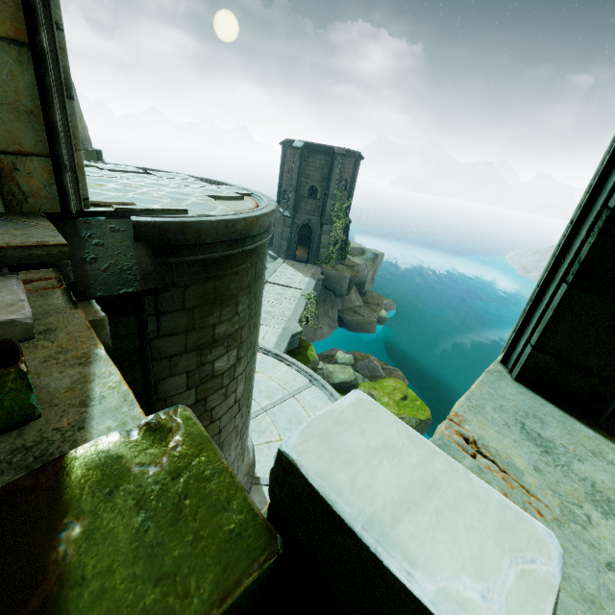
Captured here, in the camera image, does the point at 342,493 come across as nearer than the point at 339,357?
Yes

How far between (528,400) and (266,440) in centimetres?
996

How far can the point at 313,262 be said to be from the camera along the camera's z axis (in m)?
28.7

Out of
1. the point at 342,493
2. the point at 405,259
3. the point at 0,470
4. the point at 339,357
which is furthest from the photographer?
the point at 405,259

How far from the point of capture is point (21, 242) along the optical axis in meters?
2.18

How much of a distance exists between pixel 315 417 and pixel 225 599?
0.46m

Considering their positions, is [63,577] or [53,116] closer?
[63,577]

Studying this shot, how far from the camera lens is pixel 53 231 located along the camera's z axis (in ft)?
8.12

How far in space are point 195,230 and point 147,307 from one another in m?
1.24

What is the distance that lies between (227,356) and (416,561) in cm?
534

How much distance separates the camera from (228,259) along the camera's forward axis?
15.5 feet

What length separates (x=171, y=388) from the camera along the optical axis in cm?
495

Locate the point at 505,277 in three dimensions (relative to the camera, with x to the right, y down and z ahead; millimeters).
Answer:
(38315, -5845, 59375)

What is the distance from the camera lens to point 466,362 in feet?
129

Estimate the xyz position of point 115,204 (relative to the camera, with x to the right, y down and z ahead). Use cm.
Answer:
(-231, -125, 371)

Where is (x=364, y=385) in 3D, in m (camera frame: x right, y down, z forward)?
(3.28, 4.49, 17.64)

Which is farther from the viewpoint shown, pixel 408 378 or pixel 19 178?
pixel 408 378

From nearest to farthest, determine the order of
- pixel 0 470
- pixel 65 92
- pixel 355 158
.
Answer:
pixel 0 470 < pixel 65 92 < pixel 355 158

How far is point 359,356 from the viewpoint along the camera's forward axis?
21422 millimetres

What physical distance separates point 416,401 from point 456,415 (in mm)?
16780

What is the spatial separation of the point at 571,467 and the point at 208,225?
406 centimetres

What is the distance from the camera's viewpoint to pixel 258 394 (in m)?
12.5

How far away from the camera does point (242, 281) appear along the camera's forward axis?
5277 millimetres
